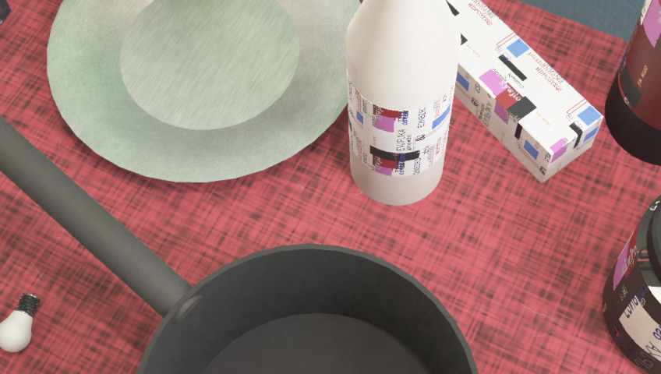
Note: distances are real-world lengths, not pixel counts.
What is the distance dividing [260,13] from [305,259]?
0.236m

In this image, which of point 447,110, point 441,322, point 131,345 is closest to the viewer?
point 441,322

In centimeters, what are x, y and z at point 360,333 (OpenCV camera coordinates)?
(1.8, 8.7, 58.1)

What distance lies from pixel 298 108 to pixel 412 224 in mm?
108

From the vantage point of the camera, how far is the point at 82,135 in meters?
0.633

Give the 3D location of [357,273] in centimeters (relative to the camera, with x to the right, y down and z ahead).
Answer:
(1.4, 4.6, 52.6)

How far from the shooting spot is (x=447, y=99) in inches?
21.02

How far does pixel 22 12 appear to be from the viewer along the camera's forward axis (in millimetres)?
703

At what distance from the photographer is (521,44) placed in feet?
2.061

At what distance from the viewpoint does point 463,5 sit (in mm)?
644

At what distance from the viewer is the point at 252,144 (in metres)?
0.633

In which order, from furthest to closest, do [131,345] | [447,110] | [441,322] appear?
[131,345], [447,110], [441,322]

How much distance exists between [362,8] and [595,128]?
0.647ft

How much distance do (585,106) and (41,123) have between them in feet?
1.165

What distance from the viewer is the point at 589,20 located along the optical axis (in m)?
1.121

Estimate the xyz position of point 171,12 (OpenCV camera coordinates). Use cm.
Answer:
(-11.2, -12.3, 69.3)

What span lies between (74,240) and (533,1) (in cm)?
74.2

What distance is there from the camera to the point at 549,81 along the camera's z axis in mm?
615

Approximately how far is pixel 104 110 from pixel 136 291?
0.184 meters

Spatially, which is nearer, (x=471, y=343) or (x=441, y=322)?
(x=441, y=322)

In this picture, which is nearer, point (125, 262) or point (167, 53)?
point (125, 262)

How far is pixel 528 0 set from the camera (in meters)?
1.194
